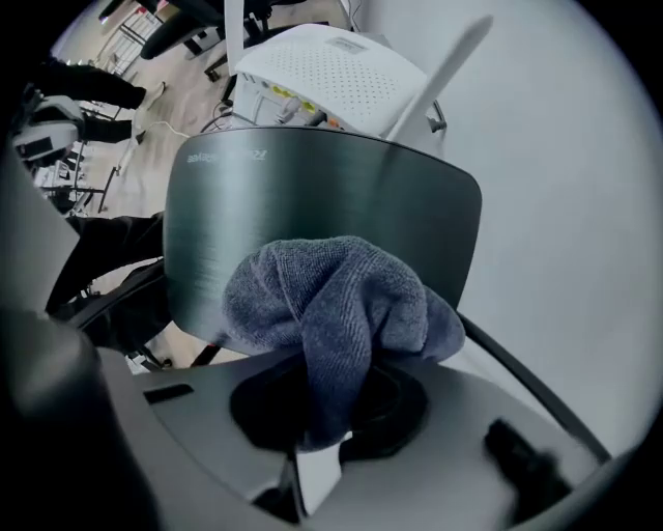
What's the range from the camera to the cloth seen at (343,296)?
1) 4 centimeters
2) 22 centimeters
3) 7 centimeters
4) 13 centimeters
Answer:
3)
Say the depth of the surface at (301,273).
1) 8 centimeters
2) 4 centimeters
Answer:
1)
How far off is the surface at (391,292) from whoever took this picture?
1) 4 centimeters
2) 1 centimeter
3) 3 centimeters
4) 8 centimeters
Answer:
4)
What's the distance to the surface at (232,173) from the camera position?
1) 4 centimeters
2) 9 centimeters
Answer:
2)
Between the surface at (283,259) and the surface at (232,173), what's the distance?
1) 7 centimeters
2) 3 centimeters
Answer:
1)
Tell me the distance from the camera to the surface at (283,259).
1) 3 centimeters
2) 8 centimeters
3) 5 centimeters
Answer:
2)
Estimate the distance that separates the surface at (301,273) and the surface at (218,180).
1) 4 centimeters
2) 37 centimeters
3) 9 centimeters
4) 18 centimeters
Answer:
3)
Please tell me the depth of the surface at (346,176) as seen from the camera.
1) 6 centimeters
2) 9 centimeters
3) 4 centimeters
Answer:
2)
